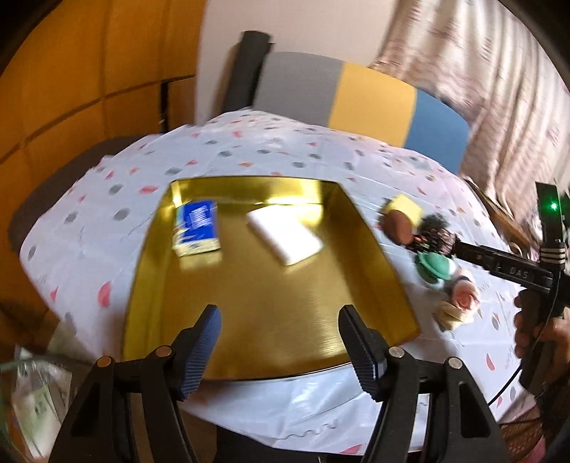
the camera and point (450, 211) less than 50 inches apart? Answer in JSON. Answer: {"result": true}
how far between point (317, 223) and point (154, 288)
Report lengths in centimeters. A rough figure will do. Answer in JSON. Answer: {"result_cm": 26}
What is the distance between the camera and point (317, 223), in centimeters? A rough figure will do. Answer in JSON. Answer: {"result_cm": 35}
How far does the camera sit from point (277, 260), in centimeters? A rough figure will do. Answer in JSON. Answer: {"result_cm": 28}
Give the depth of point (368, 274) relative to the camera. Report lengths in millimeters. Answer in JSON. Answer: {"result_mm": 279}
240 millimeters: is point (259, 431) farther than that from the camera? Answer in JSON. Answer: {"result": false}
